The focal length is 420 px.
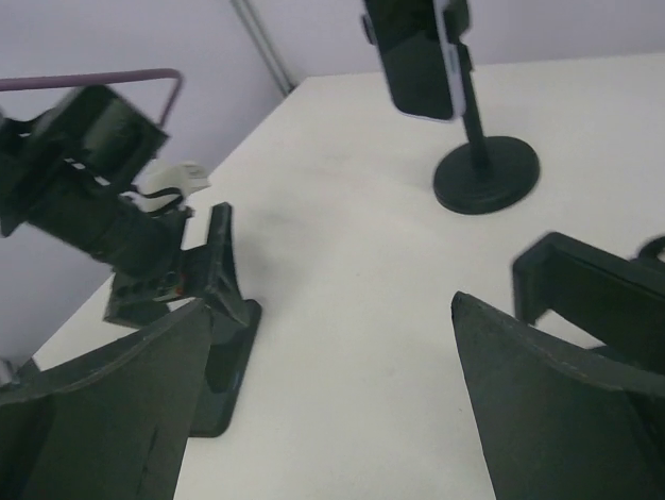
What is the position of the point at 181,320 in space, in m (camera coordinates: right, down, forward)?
(-0.044, 0.021, 0.120)

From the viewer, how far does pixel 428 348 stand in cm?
35.3

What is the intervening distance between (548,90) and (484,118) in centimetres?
8.1

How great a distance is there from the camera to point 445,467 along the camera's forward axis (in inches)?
11.29

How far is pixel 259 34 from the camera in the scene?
2.737ft

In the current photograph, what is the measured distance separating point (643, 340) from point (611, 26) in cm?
51.8

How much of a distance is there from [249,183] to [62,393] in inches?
24.82

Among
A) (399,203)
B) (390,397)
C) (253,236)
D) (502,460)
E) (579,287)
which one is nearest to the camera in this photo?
(502,460)

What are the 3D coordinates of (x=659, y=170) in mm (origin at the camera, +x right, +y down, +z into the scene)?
(298, -72, 373)

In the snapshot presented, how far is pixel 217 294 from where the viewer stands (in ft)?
1.20

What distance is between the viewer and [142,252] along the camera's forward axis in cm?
35.4

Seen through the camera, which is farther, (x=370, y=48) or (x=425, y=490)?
(x=370, y=48)

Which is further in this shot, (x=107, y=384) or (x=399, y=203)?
(x=399, y=203)

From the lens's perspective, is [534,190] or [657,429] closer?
[657,429]

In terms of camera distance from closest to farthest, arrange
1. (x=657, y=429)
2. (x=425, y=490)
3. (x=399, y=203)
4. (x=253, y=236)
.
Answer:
1. (x=657, y=429)
2. (x=425, y=490)
3. (x=399, y=203)
4. (x=253, y=236)

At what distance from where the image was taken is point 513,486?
0.326ft

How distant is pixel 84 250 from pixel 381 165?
1.205ft

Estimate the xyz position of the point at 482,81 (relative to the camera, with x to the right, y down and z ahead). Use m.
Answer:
(0.214, -0.240, 0.589)

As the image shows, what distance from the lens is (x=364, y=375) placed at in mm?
362

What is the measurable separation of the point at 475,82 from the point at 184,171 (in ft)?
1.40

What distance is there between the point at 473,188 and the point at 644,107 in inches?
7.81

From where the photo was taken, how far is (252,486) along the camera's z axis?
0.34 meters

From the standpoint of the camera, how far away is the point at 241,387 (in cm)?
41.0
